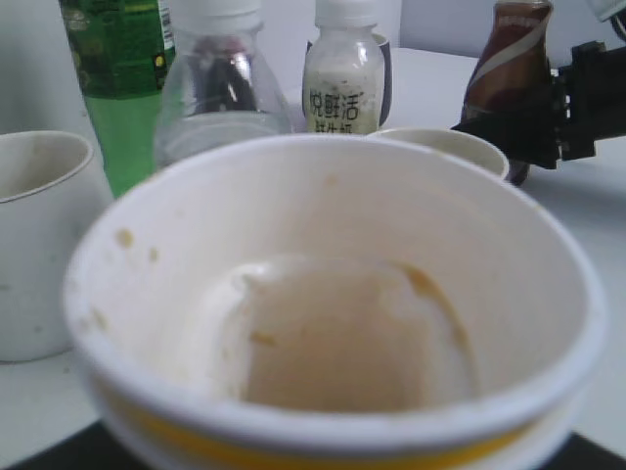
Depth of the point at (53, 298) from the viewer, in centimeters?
Approx. 22.6 centimeters.
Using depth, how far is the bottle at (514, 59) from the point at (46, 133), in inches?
Approx. 11.4 inches.
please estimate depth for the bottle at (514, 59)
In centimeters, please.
Approx. 32.3 centimeters.
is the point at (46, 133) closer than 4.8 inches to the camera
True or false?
False.
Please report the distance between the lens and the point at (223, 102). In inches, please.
Approx. 6.8 inches.
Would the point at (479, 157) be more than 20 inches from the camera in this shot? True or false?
False.
